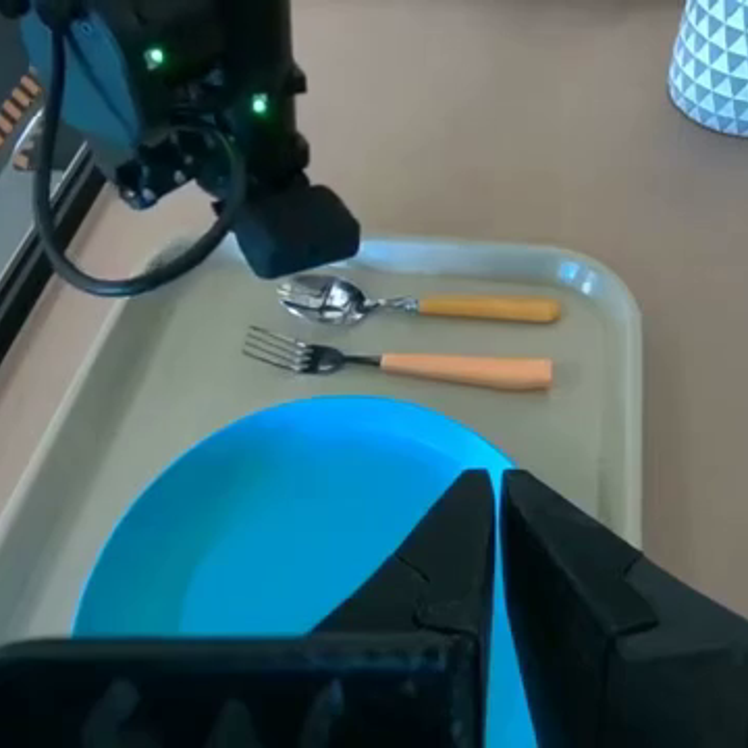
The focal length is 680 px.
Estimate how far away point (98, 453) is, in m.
0.42
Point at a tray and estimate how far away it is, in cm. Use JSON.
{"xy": [167, 383], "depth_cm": 45.0}
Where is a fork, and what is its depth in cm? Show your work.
Location: (491, 372)
Endpoints: (243, 346), (551, 380)
Apparent span = √((551 − 243)² + (380 − 346)²) = 310 px
Real span ≈ 20.9 cm
Distance = focal length × real span ÷ apparent span = 680 × 20.9 ÷ 310 = 45.8 cm
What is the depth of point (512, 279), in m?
0.49
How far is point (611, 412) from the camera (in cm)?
42.5
